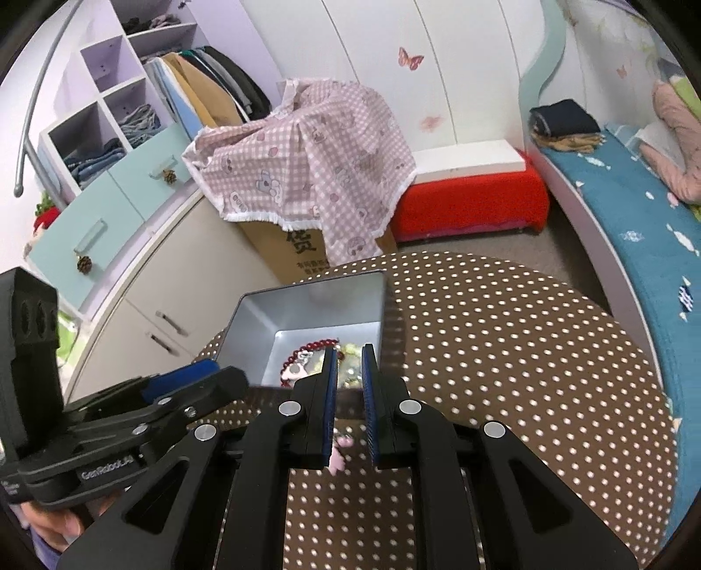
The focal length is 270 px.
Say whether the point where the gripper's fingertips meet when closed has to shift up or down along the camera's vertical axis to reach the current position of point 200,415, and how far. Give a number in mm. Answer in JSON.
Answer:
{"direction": "down", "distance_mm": 23}

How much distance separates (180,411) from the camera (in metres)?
0.099

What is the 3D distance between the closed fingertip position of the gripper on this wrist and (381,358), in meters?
0.033

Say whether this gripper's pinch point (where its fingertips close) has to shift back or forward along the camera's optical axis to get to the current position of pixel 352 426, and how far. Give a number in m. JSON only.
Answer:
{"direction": "forward", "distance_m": 0.068}

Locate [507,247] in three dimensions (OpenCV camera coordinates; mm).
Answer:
(772, -212, 1114)

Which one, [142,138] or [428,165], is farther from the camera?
[428,165]

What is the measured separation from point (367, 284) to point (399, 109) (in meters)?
1.304

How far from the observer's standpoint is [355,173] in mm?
785

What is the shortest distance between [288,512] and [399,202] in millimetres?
1168

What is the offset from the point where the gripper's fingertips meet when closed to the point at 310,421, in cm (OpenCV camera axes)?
(-1.2, 0.3, -5.4)

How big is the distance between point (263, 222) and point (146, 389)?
34.14 inches

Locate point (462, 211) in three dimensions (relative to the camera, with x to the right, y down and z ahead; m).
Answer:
(0.523, -0.363, 1.101)

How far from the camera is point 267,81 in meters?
1.021

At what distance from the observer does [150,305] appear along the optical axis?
2.089 feet

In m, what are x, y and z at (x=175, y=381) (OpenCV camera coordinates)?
(-0.113, 0.060, 0.148)

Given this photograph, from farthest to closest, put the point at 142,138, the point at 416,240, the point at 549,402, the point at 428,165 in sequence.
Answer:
the point at 416,240
the point at 428,165
the point at 142,138
the point at 549,402

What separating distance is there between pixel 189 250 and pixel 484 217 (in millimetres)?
1207

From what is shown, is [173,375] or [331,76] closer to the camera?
[173,375]

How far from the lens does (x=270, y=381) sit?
25.4 centimetres

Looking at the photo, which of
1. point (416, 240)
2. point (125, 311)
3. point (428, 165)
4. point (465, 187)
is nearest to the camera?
point (125, 311)

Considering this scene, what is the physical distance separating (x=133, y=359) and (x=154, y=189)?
0.569 m

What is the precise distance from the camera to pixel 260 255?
1.079m

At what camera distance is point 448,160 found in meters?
1.075

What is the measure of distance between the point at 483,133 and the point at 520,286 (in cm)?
131.3

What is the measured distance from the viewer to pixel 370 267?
1.019 feet

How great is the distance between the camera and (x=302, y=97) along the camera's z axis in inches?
40.19
